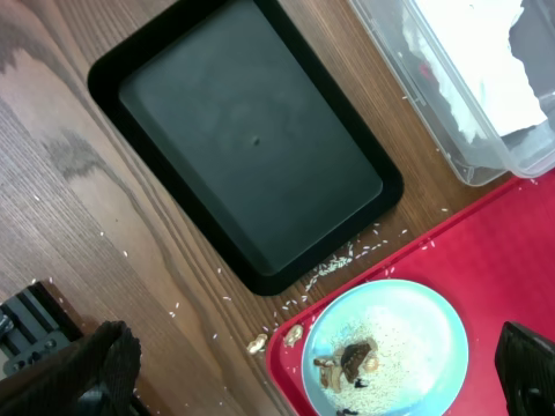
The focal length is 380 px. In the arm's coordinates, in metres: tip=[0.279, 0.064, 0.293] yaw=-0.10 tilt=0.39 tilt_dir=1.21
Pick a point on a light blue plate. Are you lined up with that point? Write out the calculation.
Light blue plate: pixel (417, 306)
Spot straight below the gripper: (285, 217)
Offset right in the image ≈ 0.149 m
Offset up in the image ≈ -0.101 m
Image right, in the arm's axes = (cos(yaw), sin(yaw)) = (cos(-0.10), sin(-0.10)) = (0.995, -0.100)
Image up, in the arm's axes = (-sin(yaw), cos(yaw)) = (0.100, 0.995)
Move = offset right × image right + offset up × image up = 0.149 × (0.995, -0.100) + (-0.101) × (0.100, 0.995) = (0.138, -0.115) m
New position = tip + move = (0.279, 0.064) + (0.138, -0.115) = (0.417, -0.051) m
Length of the move = √(0.138² + (-0.115)²) = 0.180 m
Lined up (within 0.02 m)? 0.180 ≥ 0.02, so no
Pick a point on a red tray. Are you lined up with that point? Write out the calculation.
Red tray: pixel (523, 264)
Spot straight below the gripper: (285, 217)
Offset right in the image ≈ 0.275 m
Offset up in the image ≈ -0.054 m
Image right, in the arm's axes = (cos(yaw), sin(yaw)) = (cos(-0.10), sin(-0.10)) = (0.995, -0.100)
Image up, in the arm's axes = (-sin(yaw), cos(yaw)) = (0.100, 0.995)
Move = offset right × image right + offset up × image up = 0.275 × (0.995, -0.100) + (-0.054) × (0.100, 0.995) = (0.268, -0.081) m
New position = tip + move = (0.279, 0.064) + (0.268, -0.081) = (0.547, -0.017) m
Length of the move = √(0.268² + (-0.081)²) = 0.280 m
Lined up (within 0.02 m)? 0.280 ≥ 0.02, so no
